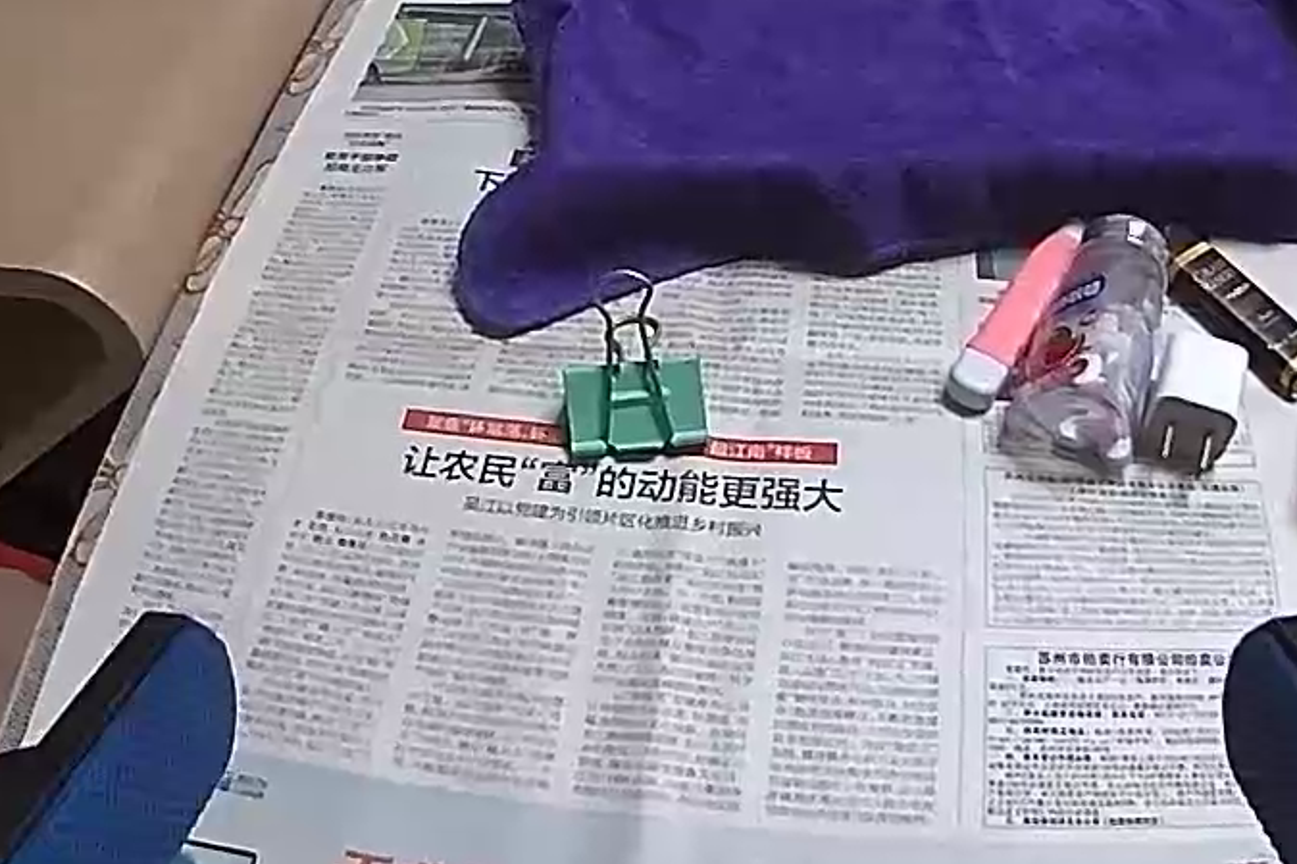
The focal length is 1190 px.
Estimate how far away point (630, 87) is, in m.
0.450
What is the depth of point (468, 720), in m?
0.293
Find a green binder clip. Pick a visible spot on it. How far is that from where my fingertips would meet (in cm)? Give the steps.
Where the fingertips would meet: pixel (730, 597), depth ≈ 13.1 cm
Green binder clip: pixel (637, 405), depth ≈ 34.8 cm
Forward = object depth - fingertip depth = 34.8 - 13.1 = 21.7 cm
Right of the fingertips ≈ -2.8 cm
Down from the fingertips ≈ -0.1 cm
Total distance = √(forward² + right² + down²) = √(21.7² + (-2.8)² + (-0.1)²) = 21.9 cm
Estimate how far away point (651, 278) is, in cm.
39.5
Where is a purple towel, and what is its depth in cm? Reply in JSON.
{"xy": [841, 66], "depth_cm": 46.6}
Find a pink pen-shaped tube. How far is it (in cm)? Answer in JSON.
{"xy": [980, 370], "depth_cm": 35.7}
